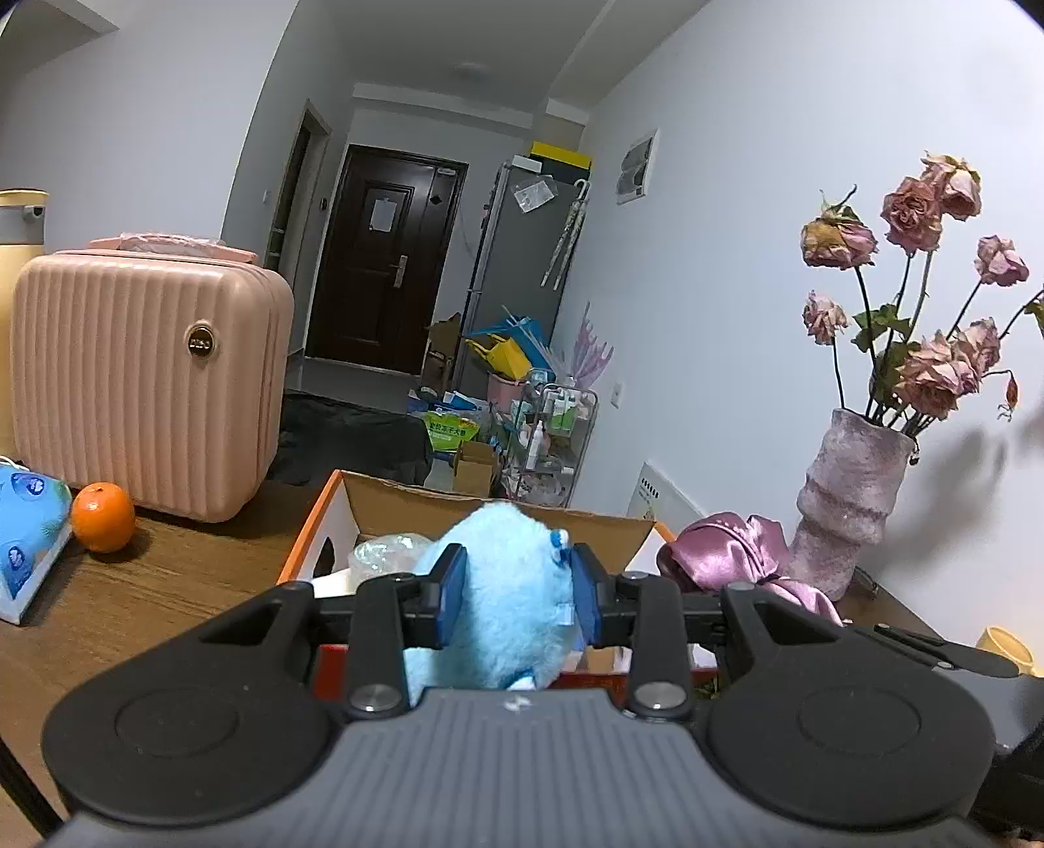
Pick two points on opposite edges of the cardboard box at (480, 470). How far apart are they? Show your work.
Actual size ≈ 18.2 cm
Endpoints: (454, 465), (495, 473)
Size in the image = √((495 − 454)² + (473 − 465)²) = 42 px
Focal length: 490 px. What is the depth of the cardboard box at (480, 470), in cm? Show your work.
Depth = focal length × actual size / size in the image = 490 × 18.2 / 42 = 212.3 cm
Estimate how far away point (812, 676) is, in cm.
5.7
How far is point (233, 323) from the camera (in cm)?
33.0
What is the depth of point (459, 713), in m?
0.056
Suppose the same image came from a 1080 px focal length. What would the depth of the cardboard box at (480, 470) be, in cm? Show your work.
Depth = focal length × actual size / size in the image = 1080 × 18.2 / 42 = 468.0 cm
